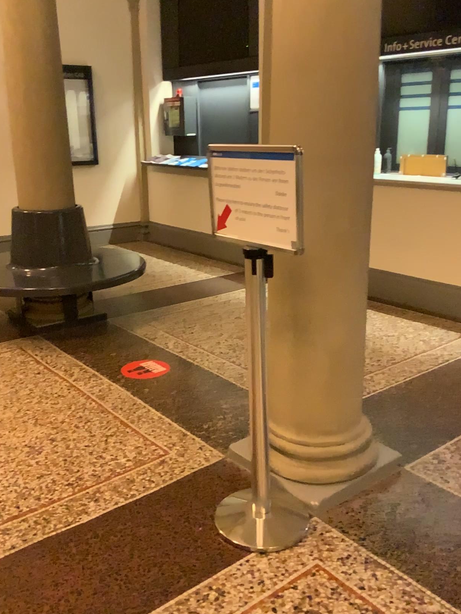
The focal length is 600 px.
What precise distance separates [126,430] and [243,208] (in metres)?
1.46

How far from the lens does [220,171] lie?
1.96 m

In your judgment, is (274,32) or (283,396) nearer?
(274,32)

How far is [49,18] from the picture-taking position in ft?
13.2

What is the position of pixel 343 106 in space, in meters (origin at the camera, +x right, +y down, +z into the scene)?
(0.39, -0.69, 2.05)

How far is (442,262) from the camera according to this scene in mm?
4626

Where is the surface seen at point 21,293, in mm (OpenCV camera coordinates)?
(-1368, -86, 3936)

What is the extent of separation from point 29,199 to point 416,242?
2.95 metres

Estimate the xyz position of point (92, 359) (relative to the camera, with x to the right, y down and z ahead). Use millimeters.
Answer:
(-870, 329, 3811)

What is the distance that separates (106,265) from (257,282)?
2277mm

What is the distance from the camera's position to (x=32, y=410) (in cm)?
314

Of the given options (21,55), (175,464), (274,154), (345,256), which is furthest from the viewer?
(21,55)

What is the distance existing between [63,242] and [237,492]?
257cm

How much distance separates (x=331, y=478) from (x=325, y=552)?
14.0 inches

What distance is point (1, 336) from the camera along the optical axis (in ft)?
13.9

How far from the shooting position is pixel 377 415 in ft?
10.0

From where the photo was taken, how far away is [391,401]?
10.5 feet

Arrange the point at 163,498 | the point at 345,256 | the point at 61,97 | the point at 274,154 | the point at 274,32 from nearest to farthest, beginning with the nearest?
1. the point at 274,154
2. the point at 274,32
3. the point at 345,256
4. the point at 163,498
5. the point at 61,97

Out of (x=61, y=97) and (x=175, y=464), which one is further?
(x=61, y=97)

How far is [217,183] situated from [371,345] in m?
2.30

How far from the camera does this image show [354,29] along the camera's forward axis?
1.99 metres

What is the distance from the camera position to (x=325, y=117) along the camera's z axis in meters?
2.04

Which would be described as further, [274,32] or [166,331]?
[166,331]
